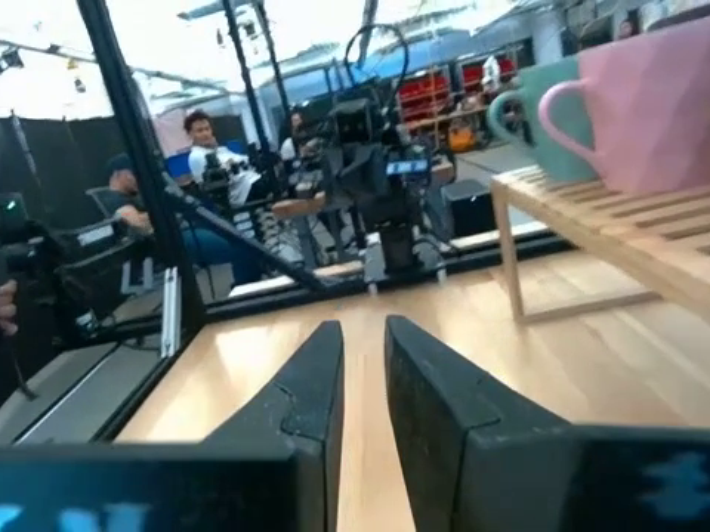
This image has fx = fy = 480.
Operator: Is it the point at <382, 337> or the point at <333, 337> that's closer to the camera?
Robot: point at <333, 337>
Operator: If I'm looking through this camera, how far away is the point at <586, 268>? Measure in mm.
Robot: 669
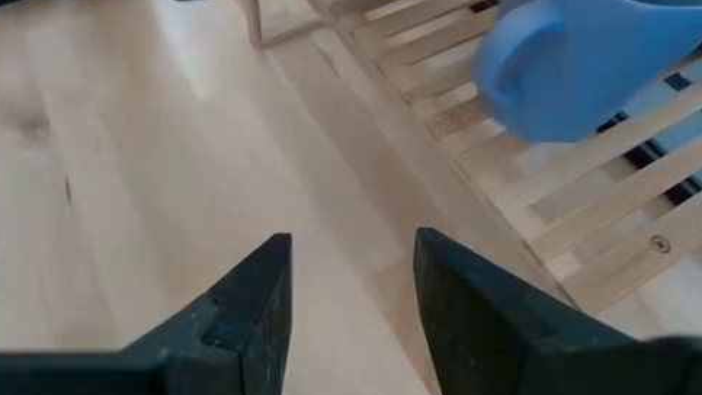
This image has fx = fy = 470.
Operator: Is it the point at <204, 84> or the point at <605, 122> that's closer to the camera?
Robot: point at <605, 122>
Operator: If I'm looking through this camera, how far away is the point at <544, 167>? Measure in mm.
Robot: 252
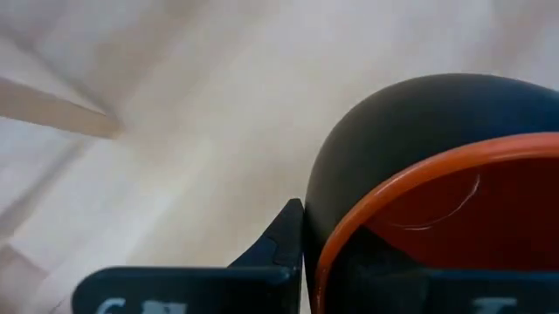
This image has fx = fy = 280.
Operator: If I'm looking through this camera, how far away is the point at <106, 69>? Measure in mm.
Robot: 264
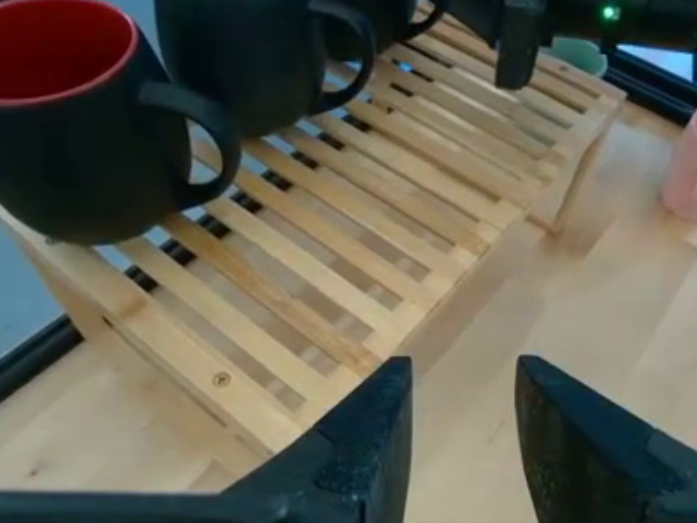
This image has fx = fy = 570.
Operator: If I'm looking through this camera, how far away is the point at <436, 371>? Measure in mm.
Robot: 482
